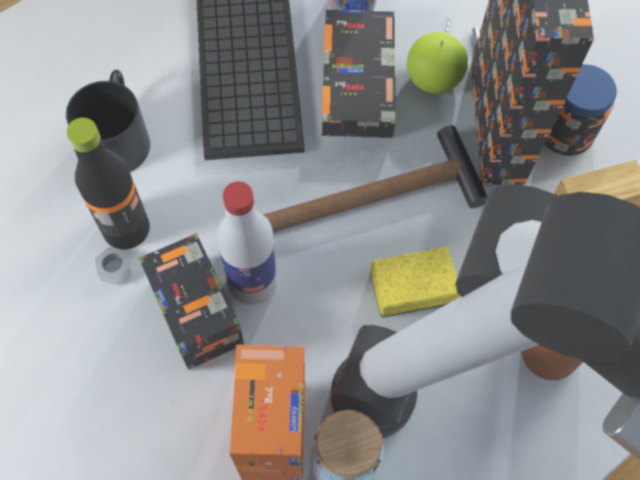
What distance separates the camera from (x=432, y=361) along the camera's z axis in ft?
2.369

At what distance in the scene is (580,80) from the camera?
105.4cm

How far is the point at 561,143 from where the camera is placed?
43.55 inches

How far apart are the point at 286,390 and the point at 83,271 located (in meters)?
0.355

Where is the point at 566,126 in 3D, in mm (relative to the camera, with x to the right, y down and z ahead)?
(304, -140, 1073)

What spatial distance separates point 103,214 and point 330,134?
320 millimetres

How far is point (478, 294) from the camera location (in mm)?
636

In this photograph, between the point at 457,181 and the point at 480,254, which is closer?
the point at 480,254

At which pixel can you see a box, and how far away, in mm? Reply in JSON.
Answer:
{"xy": [268, 412], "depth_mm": 831}

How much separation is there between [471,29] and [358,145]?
0.248m

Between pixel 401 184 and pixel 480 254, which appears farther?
pixel 401 184

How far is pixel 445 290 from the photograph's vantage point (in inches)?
40.01

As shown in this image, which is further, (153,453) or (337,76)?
(337,76)

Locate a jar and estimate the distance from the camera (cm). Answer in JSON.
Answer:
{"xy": [583, 112], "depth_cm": 104.1}

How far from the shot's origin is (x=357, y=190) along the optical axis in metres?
1.082

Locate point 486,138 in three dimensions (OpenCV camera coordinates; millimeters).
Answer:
(207, -126, 1084)

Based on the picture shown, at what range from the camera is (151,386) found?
1004mm

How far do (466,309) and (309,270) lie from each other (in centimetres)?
43.4

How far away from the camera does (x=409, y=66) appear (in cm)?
113.6
